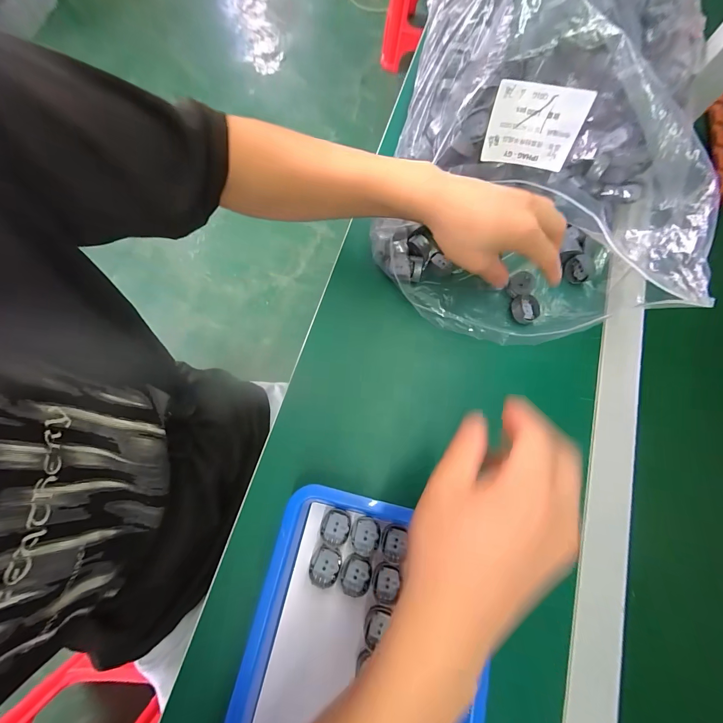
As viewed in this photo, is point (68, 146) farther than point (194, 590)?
No

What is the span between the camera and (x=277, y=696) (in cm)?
23.6

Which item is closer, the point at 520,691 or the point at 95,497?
the point at 95,497

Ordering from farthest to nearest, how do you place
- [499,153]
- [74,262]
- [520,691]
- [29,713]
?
[29,713] > [520,691] > [499,153] > [74,262]

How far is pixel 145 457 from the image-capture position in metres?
0.262

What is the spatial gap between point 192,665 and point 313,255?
3.701 ft

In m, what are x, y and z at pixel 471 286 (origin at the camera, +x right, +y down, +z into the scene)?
(0.118, -0.081, 0.344)

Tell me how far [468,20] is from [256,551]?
0.594 metres

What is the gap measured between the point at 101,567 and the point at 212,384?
0.208 meters

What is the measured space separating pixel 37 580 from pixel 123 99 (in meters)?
0.307

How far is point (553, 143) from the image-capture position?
0.978ft

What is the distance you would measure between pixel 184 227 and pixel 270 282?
35.95 inches

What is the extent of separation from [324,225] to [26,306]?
114.3cm

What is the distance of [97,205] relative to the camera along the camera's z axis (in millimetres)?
216

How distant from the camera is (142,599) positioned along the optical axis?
337mm

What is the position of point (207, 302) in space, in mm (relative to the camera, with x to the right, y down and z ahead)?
(-540, -206, 1121)

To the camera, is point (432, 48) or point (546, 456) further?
point (432, 48)

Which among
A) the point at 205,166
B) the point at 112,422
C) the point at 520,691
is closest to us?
the point at 112,422

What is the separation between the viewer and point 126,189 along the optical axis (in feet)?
0.755

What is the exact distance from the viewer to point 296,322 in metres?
1.147

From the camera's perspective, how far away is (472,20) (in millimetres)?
309

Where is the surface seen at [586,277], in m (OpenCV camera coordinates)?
(0.240, -0.089, 0.340)

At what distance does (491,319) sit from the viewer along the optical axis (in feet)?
1.109
